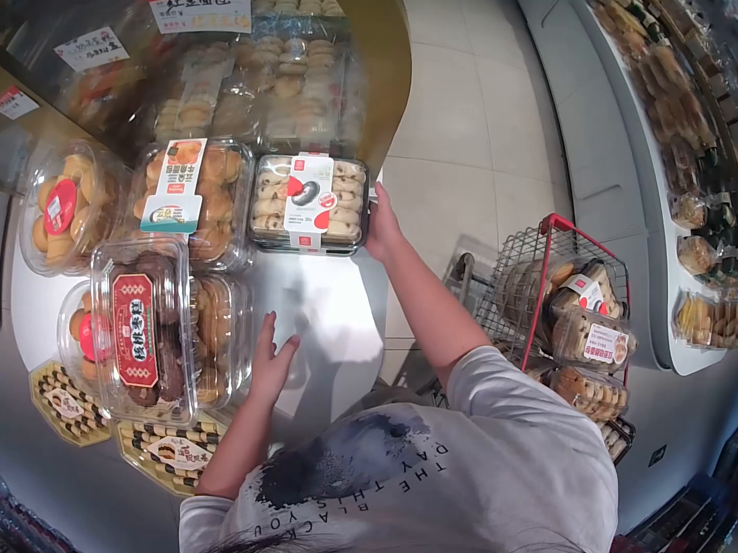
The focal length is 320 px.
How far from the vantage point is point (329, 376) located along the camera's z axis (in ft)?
2.11

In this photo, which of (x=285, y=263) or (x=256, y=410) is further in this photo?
(x=285, y=263)

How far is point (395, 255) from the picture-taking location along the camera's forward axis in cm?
48.1

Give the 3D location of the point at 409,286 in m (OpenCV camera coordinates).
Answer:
(0.059, 0.015, 0.459)

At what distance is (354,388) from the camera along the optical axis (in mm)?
649

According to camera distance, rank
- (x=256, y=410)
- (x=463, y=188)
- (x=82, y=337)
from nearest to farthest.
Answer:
(x=256, y=410)
(x=82, y=337)
(x=463, y=188)

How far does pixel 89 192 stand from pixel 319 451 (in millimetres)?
487

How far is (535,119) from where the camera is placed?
153.9 cm

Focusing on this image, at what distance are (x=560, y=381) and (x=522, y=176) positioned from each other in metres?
1.28

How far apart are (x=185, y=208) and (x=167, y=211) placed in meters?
0.03

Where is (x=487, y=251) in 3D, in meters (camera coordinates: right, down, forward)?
(0.550, -0.115, 1.402)

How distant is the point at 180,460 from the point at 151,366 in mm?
280

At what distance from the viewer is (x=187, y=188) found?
40.3 cm

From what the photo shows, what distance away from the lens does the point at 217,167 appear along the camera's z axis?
0.43 m

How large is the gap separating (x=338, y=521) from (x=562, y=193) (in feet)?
5.97

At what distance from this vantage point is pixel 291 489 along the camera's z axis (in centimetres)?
24.3

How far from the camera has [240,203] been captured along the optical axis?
0.46m

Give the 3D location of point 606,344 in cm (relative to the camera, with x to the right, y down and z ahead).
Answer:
(45.8, 12.6, 47.3)

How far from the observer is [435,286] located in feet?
1.48

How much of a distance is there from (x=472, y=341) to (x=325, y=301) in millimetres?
347

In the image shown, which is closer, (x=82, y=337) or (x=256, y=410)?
(x=256, y=410)

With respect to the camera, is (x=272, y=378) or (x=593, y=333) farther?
(x=593, y=333)

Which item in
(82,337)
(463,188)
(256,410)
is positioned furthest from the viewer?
(463,188)
